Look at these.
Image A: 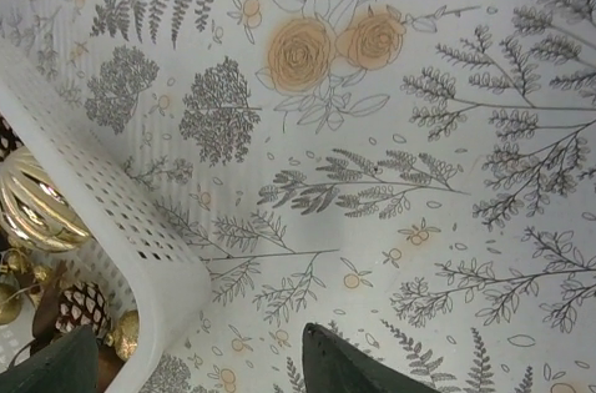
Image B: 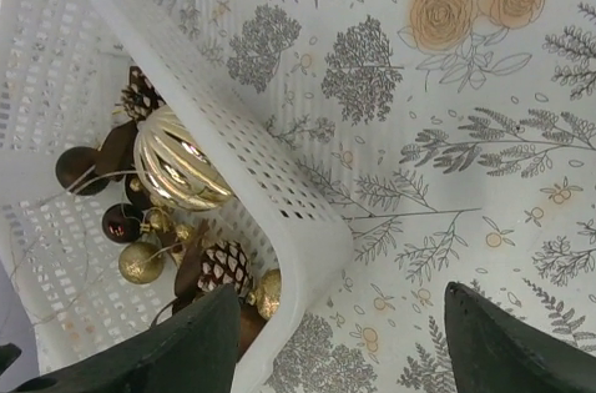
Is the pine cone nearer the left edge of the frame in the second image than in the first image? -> No
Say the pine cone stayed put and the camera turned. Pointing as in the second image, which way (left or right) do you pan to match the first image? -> Right
